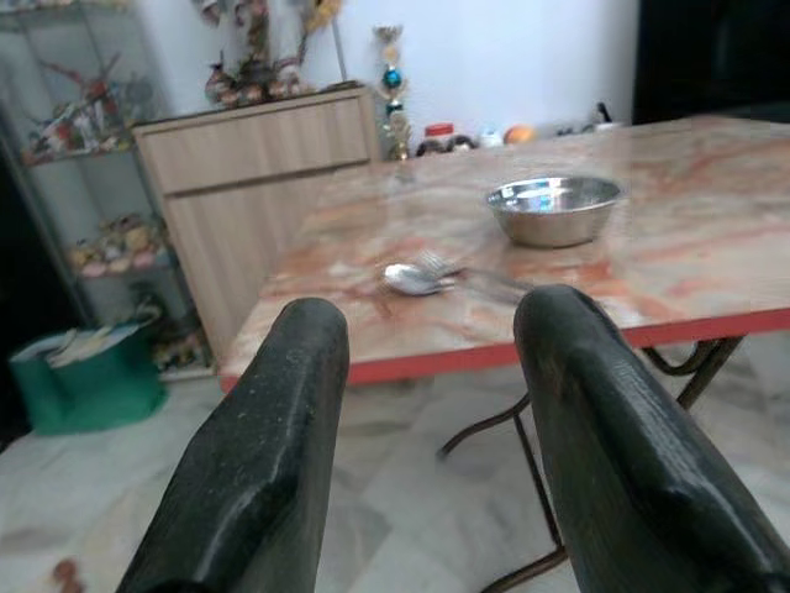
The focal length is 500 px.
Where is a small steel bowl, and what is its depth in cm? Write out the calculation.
Pixel: (569, 221)
Edges: (494, 212), (610, 212)
Span in pixels = 610 - 494 = 116 px
Actual span ~ 11.2 cm
Depth = focal length * actual span / span in pixels = 500 * 11.2 / 116 = 48.3 cm
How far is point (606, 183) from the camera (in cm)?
54.4
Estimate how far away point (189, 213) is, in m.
1.310
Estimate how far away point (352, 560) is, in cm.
104.5
